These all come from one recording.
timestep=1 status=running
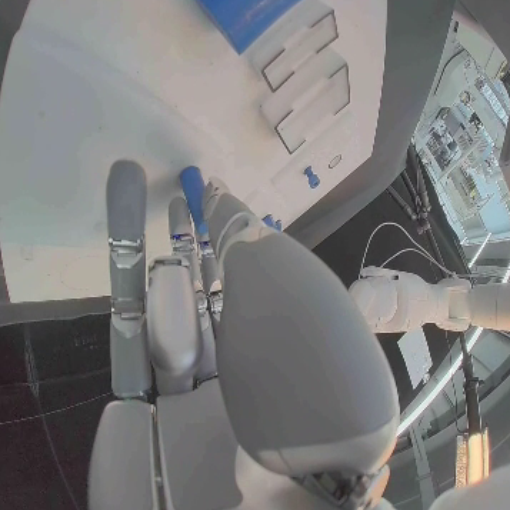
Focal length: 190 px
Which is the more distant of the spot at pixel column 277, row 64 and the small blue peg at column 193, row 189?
The small blue peg at column 193, row 189, it's more distant.

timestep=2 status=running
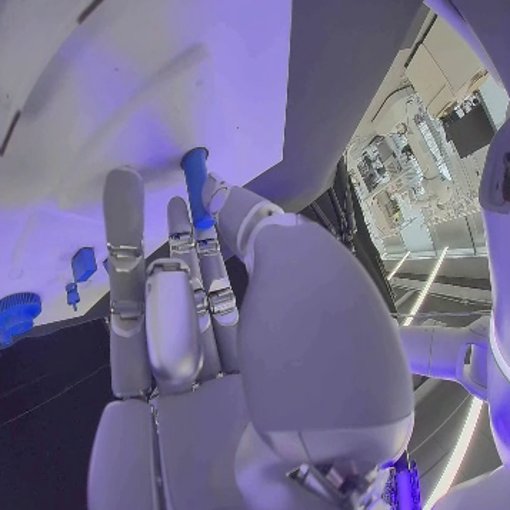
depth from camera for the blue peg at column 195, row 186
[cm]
11.9 cm.

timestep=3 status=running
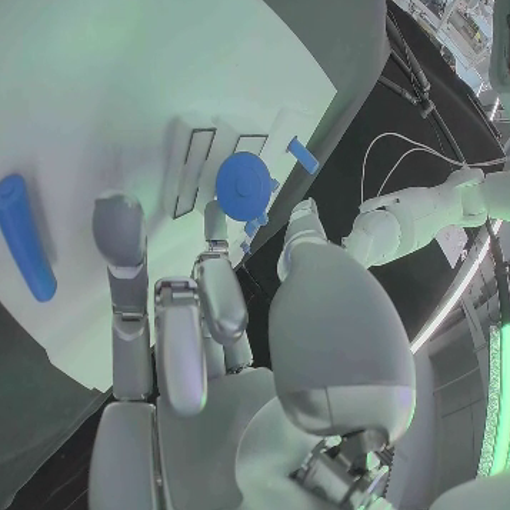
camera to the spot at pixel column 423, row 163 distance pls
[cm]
51.5 cm, roughly.

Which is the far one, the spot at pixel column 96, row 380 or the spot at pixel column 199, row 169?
That's the spot at pixel column 96, row 380.

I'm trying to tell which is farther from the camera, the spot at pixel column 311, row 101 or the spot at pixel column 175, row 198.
That's the spot at pixel column 311, row 101.

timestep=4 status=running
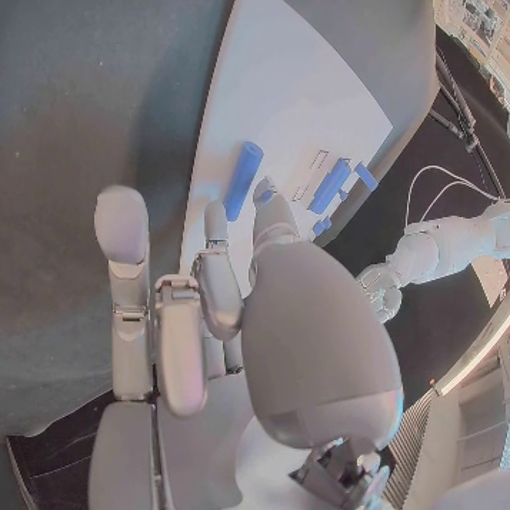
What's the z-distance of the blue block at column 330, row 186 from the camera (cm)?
I'd estimate 19.4 cm.

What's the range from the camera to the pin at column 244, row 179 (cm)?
The pin at column 244, row 179 sits about 11.4 cm away.

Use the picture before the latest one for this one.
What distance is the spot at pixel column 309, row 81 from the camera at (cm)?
I'd say 15.9 cm.

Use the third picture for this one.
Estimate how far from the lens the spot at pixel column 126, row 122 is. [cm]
Roughly 6.3 cm from the viewpoint.

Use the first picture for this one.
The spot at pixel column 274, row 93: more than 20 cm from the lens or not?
no

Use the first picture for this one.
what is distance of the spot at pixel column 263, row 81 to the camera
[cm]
I'd say 10.8 cm.

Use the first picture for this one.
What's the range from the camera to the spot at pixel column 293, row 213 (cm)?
32.1 cm or so.

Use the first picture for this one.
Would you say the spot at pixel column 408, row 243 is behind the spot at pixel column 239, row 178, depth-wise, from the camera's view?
yes

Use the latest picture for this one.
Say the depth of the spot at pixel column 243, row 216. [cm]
17.7 cm from the camera.

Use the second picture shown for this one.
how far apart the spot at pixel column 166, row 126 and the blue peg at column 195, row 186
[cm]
About 3.6 cm.

